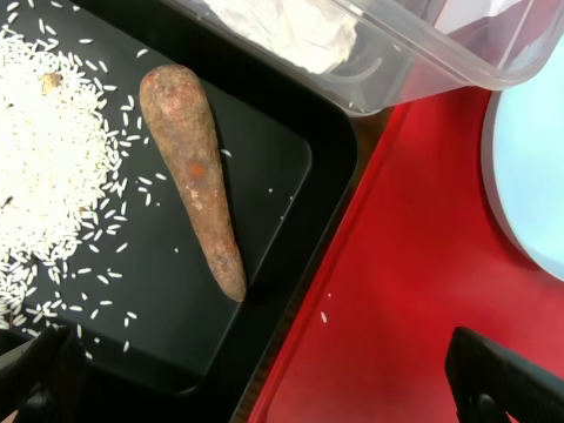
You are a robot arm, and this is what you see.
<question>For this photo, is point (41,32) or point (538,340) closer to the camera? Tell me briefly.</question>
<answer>Looks like point (41,32).</answer>
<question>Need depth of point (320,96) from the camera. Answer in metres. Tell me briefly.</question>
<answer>Close to 0.181 meters.</answer>
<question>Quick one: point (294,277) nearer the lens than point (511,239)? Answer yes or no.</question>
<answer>yes</answer>
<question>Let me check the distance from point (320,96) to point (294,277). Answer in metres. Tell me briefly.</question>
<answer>It comes to 0.089 meters.</answer>
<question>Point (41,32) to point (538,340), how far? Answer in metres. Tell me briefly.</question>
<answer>Straight line: 0.364 meters.</answer>
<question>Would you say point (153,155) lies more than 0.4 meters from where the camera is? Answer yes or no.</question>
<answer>no</answer>
